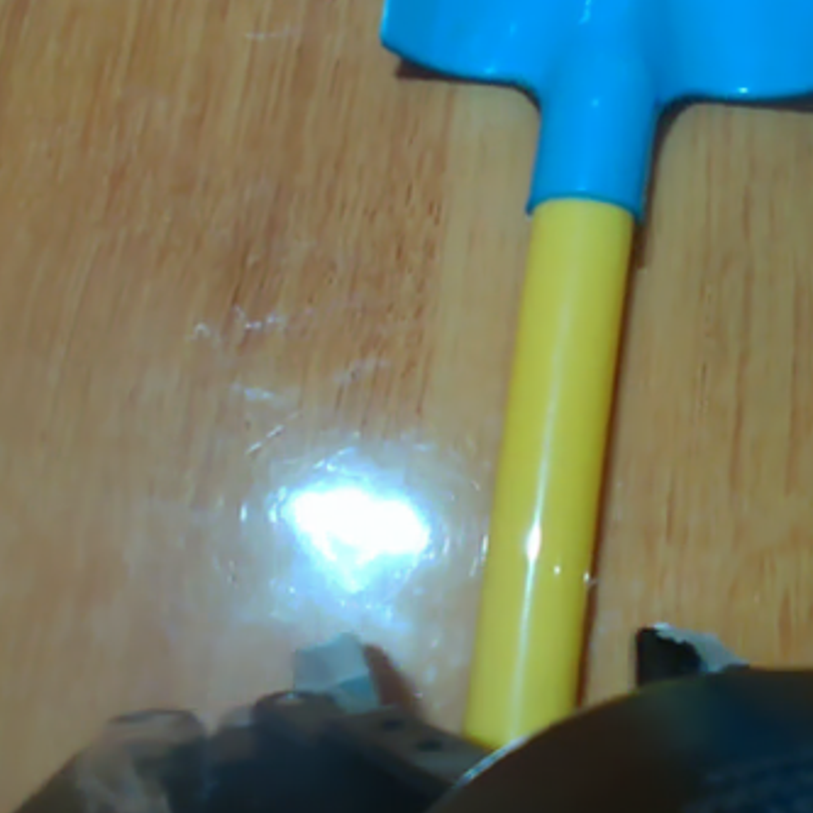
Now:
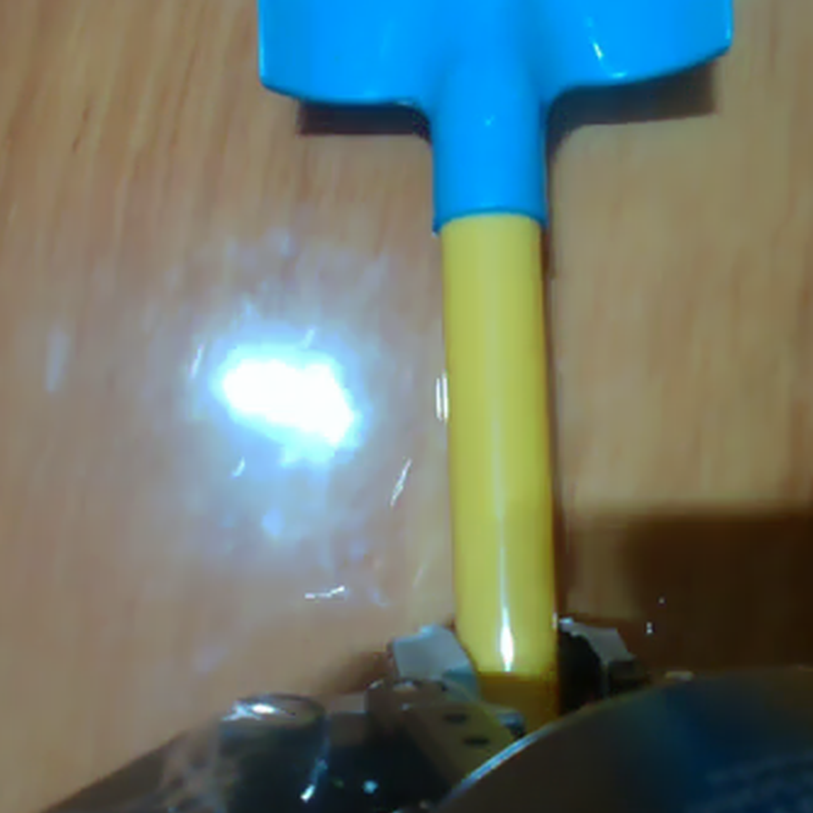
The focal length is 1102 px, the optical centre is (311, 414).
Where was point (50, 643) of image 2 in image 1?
[35, 436]
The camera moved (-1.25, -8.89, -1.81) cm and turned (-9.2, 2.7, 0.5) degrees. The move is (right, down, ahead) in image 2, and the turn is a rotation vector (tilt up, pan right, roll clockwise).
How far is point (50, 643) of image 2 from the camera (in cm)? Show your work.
Match in image 1: (35, 436)
Lens distortion: small
Corrected for the turn = (35, 436) rotated by (9.2, -2.7, -0.5) degrees = (-25, 260)
Parallax in y = 260 − 643 = -383 px
Pixels from centre = 260 − 414 = -154 px
Depth = (focal length × move down − pixels from centre × move ahead) ÷ parallax = (1102 × (-8.89) − (-154) × (-1.81)) ÷ (-383) = (-9796.78 − 278.74) ÷ (-383) = -10075.52 ÷ (-383) = 26.3 cm
